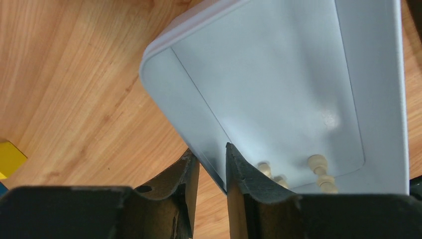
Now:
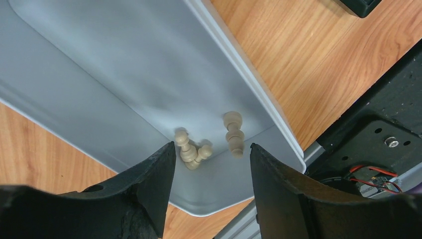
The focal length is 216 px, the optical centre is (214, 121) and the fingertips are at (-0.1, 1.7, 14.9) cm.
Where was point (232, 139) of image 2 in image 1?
[325, 184]
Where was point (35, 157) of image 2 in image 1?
[95, 144]
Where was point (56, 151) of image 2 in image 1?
[122, 146]
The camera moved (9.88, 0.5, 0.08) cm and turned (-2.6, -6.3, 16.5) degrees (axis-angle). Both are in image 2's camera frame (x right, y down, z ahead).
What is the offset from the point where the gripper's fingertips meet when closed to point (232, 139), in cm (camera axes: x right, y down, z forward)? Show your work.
In image 1: (325, 184)
Lens distortion: small
Corrected for the turn = (325, 184) rotated by (2.6, 6.3, -16.5) degrees = (369, 138)
Shift in x = 369 - 232 = 137 px
Pixels from centre = 369 - 214 = 155 px
Depth = (focal length * move right - pixels from centre * move ahead) / shift = (216 * 9.88 - 155 * 0.08) / 137 = (2134.08 - 12.4) / 137 = 2121.68 / 137 = 15.5 cm
Right of the camera = (x - centre x) * depth / focal length = (232 - 214) * 15.5 / 216 = 1.3 cm
Down from the camera = (y - centre y) * depth / focal length = (139 - 121) * 15.5 / 216 = 1.3 cm
Offset = (right, down, depth) - fingertips = (1.3, 1.3, 15.5) - (-0.1, 1.7, 14.9) = (1.4, -0.4, 0.6) cm
Between the fingers? maybe
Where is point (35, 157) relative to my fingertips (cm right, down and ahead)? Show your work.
In image 1: (95, 144)
Lens distortion: small
Corrected for the turn = (95, 144) rotated by (2.6, 6.3, -16.5) degrees = (134, 161)
Shift in x = 134 - 35 = 99 px
Pixels from centre = 134 - 214 = -80 px
Depth = (focal length * move right - pixels from centre * move ahead) / shift = (216 * 9.88 - (-80) * 0.08) / 99 = (2134.08 - (-6.4)) / 99 = 2140.48 / 99 = 21.6 cm
Right of the camera ~ -18.2 cm
Down from the camera ~ 3.6 cm
Offset = (right, down, depth) - fingertips = (-18.2, 3.6, 21.6) - (-0.1, 1.7, 14.9) = (-18.1, 1.9, 6.7) cm
Between the fingers? no
